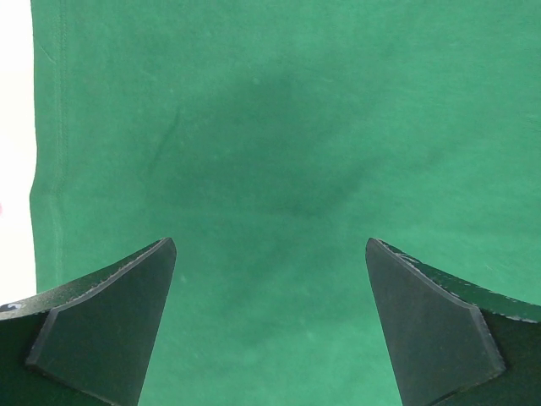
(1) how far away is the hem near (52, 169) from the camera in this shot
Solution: It's 8.4 inches away.
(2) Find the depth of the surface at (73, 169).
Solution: About 8.3 inches.
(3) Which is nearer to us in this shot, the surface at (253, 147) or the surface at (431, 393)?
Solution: The surface at (431, 393) is nearer the lens.
